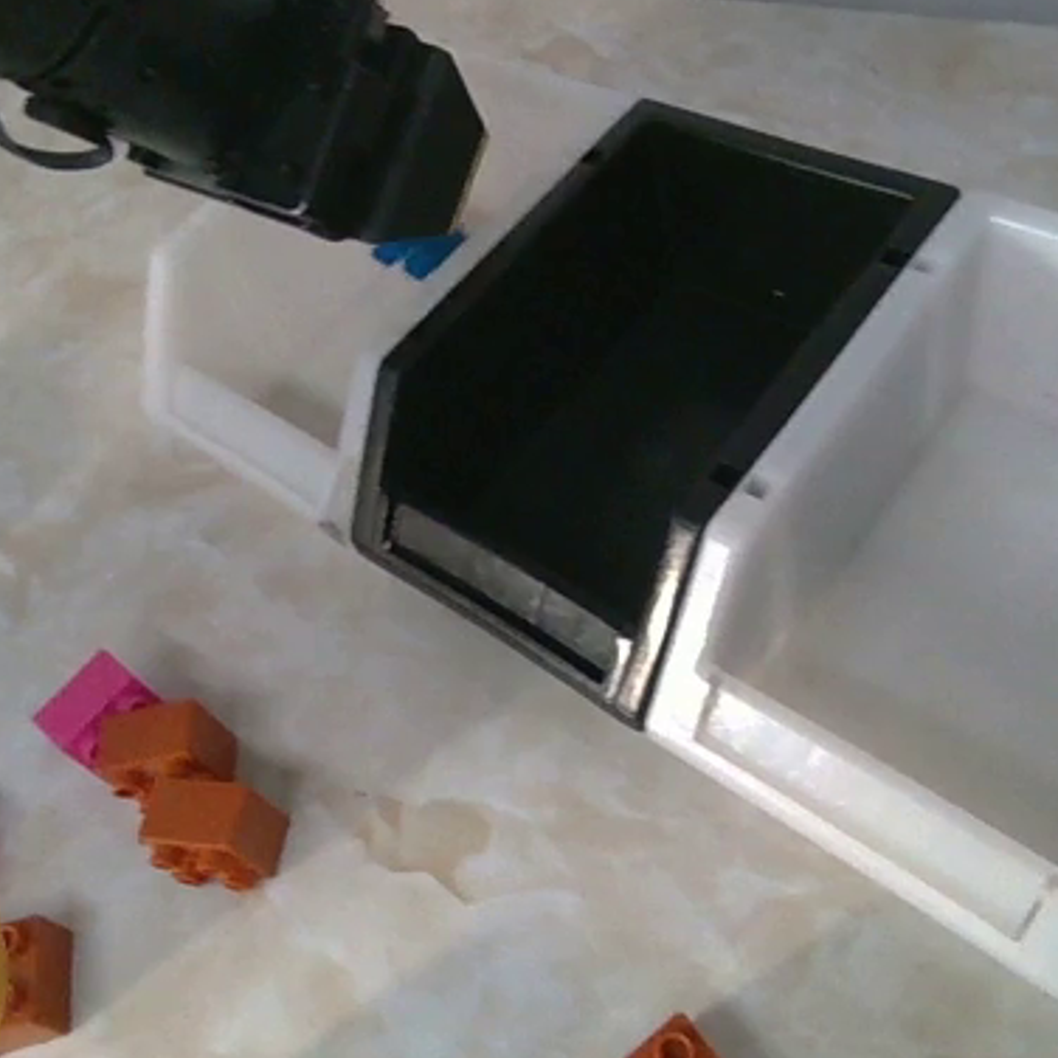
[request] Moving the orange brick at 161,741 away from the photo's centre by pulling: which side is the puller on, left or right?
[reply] left
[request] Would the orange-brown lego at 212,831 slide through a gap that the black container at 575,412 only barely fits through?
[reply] yes
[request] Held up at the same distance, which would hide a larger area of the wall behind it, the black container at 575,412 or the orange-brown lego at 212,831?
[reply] the black container
